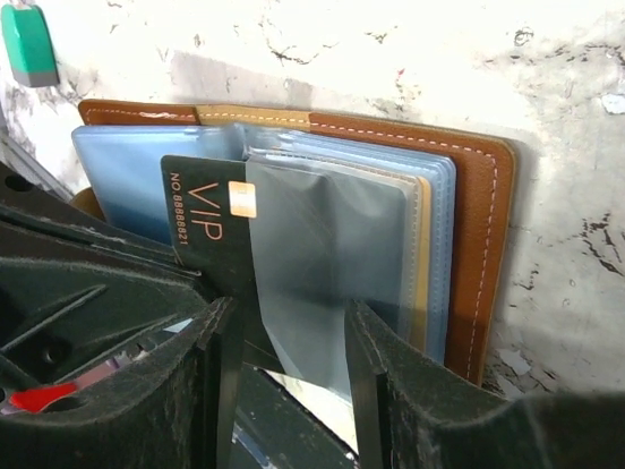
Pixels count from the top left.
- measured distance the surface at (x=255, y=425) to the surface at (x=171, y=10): 21.0 cm
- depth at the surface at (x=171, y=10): 20.6 cm
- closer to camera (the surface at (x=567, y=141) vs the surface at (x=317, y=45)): the surface at (x=567, y=141)
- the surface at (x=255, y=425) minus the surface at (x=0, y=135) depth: -33.1 cm
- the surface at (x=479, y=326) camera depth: 12.6 cm
